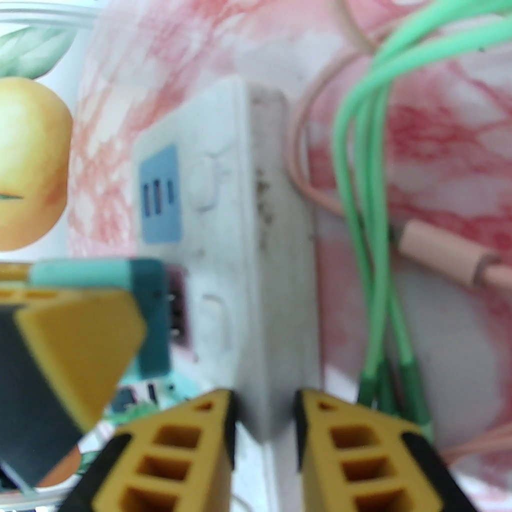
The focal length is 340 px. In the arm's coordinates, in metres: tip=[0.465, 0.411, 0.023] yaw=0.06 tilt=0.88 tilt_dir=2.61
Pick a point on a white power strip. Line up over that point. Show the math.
White power strip: at (220, 212)
Where the gripper would land: (275, 408)
Error right in the picture: about -0.012 m
Error up in the picture: about 0.057 m
Picture right, in the arm's axes = (cos(yaw), sin(yaw)) = (cos(0.06), sin(0.06)) = (0.998, 0.060)
Picture up, in the arm's axes = (-sin(yaw), cos(yaw)) = (-0.060, 0.998)
Move = error right * picture right + error up * picture up = -0.012 * (0.998, 0.060) + 0.057 * (-0.060, 0.998) = (-0.015, 0.056) m
Target = tip + move = (0.465, 0.411) + (-0.015, 0.056) = (0.450, 0.467) m
Length of the move = sqrt((-0.015)^2 + 0.056^2) = 0.058 m
Already lined up (within 0.02 m)? 0.058 >= 0.02, so no
